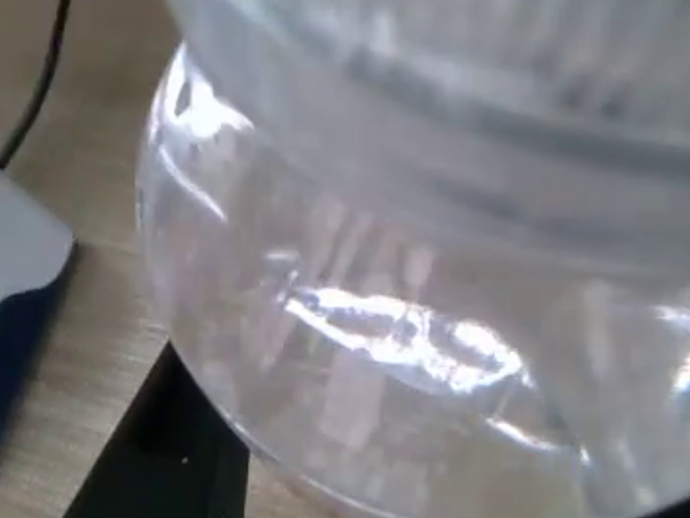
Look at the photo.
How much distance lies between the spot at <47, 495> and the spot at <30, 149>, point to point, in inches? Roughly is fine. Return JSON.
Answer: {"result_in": 6}
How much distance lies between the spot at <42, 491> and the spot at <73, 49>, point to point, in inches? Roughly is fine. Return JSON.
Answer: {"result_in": 8}
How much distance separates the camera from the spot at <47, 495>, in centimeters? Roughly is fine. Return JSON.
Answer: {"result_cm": 23}
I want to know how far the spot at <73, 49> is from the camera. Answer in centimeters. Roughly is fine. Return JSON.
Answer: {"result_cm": 32}
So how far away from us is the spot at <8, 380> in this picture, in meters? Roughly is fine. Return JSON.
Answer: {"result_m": 0.24}
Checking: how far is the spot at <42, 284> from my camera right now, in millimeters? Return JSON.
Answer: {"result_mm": 248}
